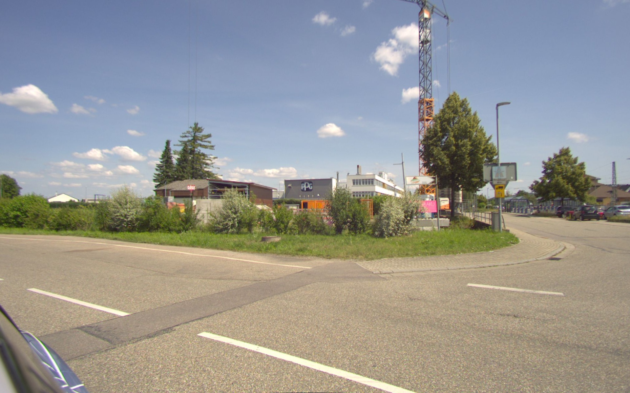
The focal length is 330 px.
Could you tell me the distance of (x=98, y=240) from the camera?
17170mm

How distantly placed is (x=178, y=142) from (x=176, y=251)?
64.8 metres

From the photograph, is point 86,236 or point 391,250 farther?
point 86,236

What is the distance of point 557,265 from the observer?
8352mm

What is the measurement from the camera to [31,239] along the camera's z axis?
1751 centimetres

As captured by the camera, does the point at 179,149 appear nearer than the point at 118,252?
No

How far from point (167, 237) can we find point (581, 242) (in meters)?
18.1

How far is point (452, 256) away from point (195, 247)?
9554mm

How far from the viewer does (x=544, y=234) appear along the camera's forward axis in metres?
17.1

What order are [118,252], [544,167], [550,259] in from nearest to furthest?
[550,259]
[118,252]
[544,167]

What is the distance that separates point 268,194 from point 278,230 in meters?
33.7

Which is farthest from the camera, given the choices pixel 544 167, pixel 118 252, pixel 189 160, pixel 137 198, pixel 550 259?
pixel 189 160

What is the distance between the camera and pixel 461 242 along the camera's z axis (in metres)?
12.5

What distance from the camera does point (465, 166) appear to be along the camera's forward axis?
27454 millimetres

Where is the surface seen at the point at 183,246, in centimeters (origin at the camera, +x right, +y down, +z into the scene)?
(-529, 209, 1366)

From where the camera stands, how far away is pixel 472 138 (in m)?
27.3

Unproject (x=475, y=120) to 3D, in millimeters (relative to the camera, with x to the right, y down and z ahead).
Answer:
(14368, -6369, 28349)

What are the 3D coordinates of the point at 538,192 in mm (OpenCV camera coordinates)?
(32824, -480, 46998)

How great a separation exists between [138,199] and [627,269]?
22.3 m

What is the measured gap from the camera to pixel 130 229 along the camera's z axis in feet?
66.9

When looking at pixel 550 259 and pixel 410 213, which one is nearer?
pixel 550 259

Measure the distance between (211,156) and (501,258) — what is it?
6919cm

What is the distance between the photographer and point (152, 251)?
1197 cm
